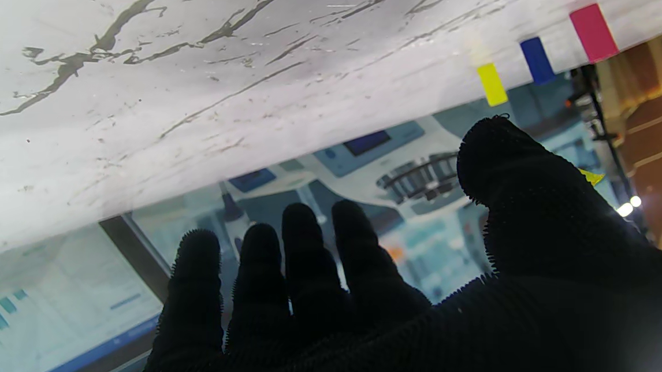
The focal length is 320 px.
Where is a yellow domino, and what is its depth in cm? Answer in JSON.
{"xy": [496, 95], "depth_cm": 34.6}
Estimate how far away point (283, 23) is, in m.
0.114
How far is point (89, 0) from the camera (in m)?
0.074
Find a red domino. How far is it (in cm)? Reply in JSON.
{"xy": [588, 21], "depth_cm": 24.6}
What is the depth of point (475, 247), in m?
0.828
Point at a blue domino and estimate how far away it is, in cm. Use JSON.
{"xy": [540, 67], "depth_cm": 29.4}
